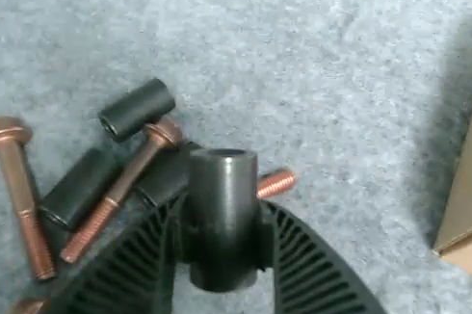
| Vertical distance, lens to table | 187 mm |
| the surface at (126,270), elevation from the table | 92 mm |
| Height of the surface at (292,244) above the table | 87 mm |
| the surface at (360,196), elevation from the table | 0 mm |
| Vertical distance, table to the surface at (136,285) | 93 mm |
